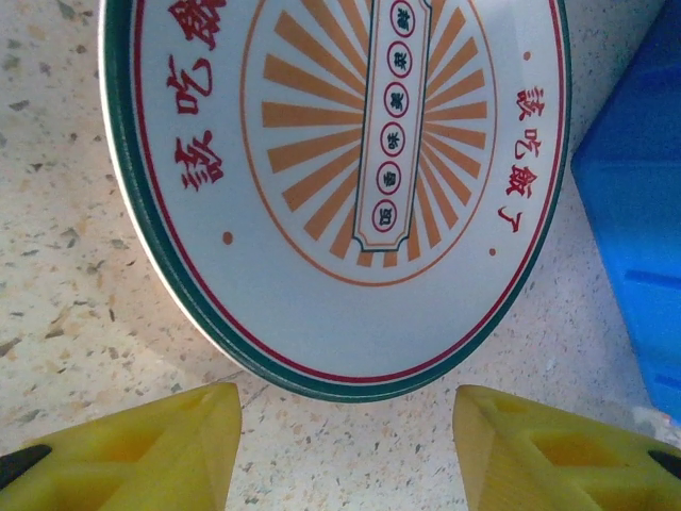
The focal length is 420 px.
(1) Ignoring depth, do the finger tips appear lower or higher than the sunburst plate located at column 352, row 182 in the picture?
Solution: lower
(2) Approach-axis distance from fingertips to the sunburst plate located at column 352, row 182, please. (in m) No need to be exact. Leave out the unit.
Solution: 0.06
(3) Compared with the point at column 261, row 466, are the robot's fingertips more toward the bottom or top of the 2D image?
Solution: top
